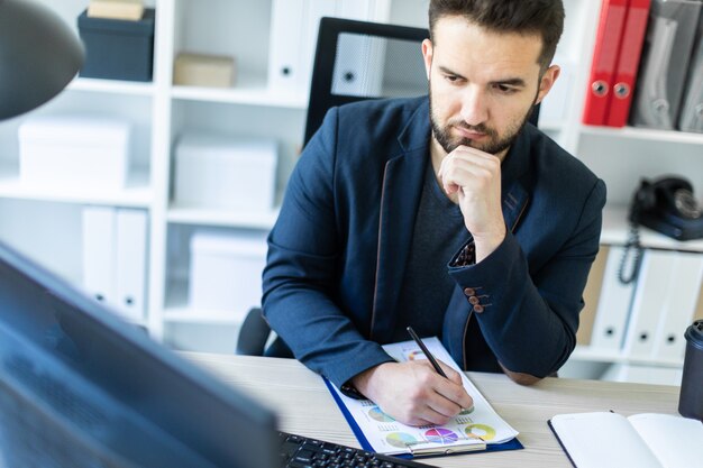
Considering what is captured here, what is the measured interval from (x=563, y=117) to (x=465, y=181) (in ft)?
3.99

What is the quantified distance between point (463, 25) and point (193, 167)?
51.7 inches

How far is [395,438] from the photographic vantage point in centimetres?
113

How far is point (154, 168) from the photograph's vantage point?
7.95ft

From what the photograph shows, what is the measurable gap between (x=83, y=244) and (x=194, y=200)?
38cm

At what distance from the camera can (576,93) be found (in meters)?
2.40

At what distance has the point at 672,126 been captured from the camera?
247 centimetres

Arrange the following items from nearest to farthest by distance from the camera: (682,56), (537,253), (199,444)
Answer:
(199,444) < (537,253) < (682,56)

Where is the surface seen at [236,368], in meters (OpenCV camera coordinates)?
(-0.17, 0.20, 1.29)

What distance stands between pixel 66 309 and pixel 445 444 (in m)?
0.69

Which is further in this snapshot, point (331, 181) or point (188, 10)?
point (188, 10)

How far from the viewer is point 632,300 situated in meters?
2.60

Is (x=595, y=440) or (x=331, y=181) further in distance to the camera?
(x=331, y=181)

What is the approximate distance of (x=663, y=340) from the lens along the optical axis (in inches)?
104

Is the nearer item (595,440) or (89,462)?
(89,462)

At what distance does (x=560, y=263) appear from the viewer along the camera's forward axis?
1462 millimetres

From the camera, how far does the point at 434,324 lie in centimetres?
154

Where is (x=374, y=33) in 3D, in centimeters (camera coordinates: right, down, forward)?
(5, -41, 172)

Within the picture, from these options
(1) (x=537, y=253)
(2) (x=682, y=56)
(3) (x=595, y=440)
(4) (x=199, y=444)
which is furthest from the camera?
(2) (x=682, y=56)

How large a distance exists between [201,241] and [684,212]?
1.44 meters

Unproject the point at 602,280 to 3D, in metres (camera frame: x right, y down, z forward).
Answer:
(0.76, 0.14, 2.56)

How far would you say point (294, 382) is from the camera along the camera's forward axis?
127cm

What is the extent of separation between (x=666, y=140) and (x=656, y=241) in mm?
415
